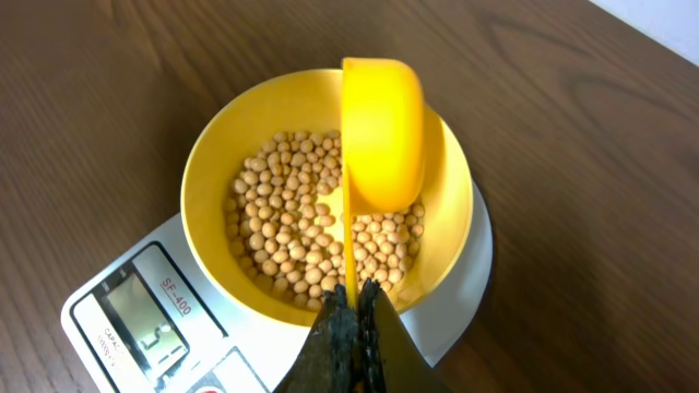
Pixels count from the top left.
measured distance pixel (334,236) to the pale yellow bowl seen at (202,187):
65 mm
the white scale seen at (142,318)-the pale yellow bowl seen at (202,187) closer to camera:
the pale yellow bowl
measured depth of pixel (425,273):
156 mm
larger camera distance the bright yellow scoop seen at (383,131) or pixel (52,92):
pixel (52,92)
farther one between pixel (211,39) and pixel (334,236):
pixel (211,39)
